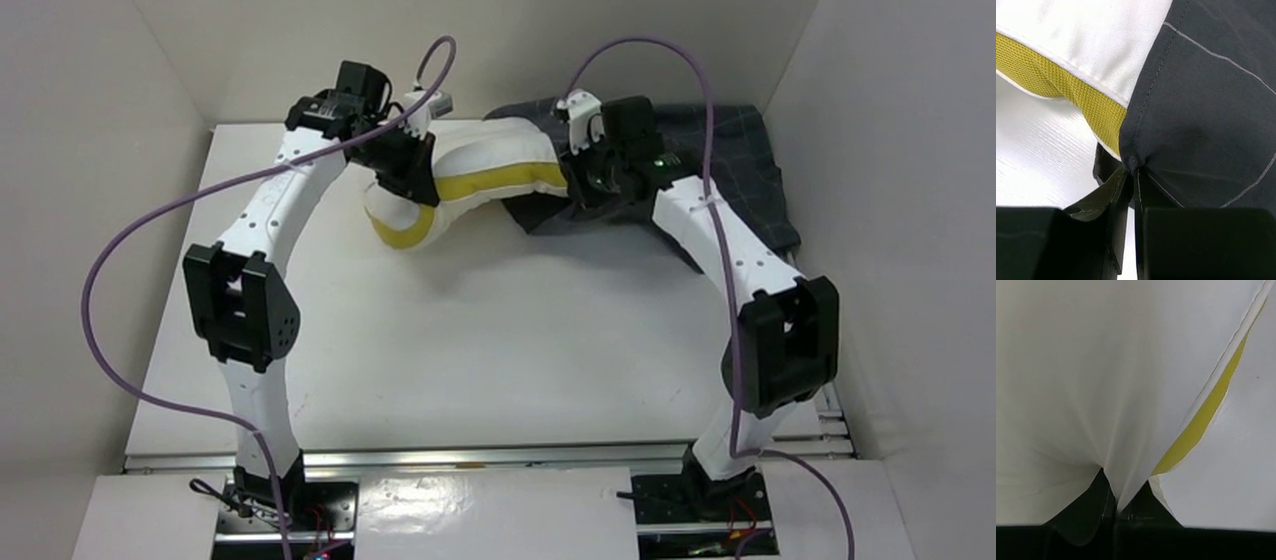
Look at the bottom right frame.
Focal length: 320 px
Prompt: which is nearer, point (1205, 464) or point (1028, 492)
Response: point (1028, 492)

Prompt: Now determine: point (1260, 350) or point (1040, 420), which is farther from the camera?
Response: point (1260, 350)

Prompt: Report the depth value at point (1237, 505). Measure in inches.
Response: 15.9

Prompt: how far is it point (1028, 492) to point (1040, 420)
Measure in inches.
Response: 3.2

